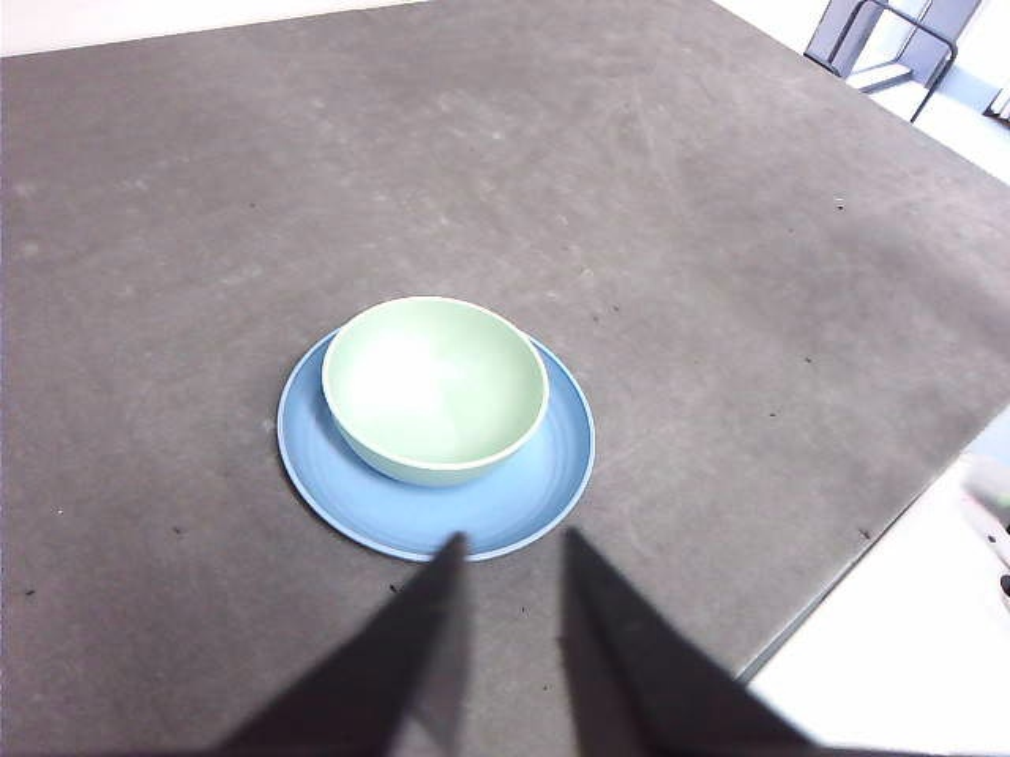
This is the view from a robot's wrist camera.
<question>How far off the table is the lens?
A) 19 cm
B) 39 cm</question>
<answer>B</answer>
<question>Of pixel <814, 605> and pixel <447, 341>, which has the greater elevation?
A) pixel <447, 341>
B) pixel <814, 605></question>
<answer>A</answer>
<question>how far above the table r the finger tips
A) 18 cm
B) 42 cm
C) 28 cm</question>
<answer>C</answer>
